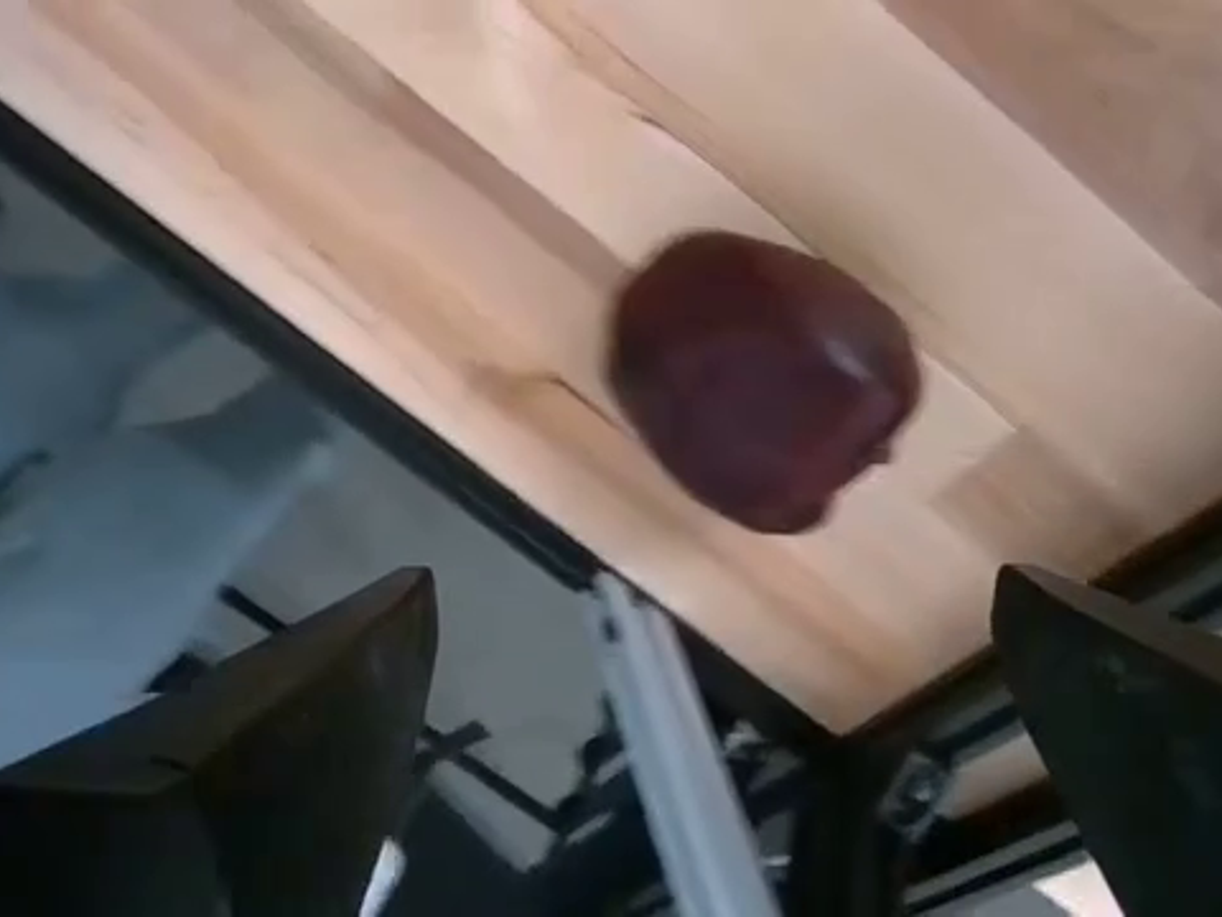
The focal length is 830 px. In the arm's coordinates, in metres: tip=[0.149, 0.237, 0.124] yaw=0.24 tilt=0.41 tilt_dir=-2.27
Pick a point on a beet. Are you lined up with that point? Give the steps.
Beet: at (800, 327)
Going straight down, the gripper lands at: (867, 260)
Offset right in the picture ≈ -0.013 m
Offset up in the picture ≈ -0.010 m
Picture right, in the arm's axes = (cos(yaw), sin(yaw)) = (cos(0.24), sin(0.24)) = (0.971, 0.238)
Picture up, in the arm's axes = (-sin(yaw), cos(yaw)) = (-0.238, 0.971)
Move = offset right * picture right + offset up * picture up = -0.013 * (0.971, 0.238) + (-0.010) * (-0.238, 0.971) = (-0.010, -0.013) m
Goal = tip + move = (0.149, 0.237) + (-0.010, -0.013) = (0.139, 0.224) m
Distance to move = sqrt((-0.010)^2 + (-0.013)^2) = 0.016 m
Lined up (within 0.02 m)? 0.016 < 0.02, so yes
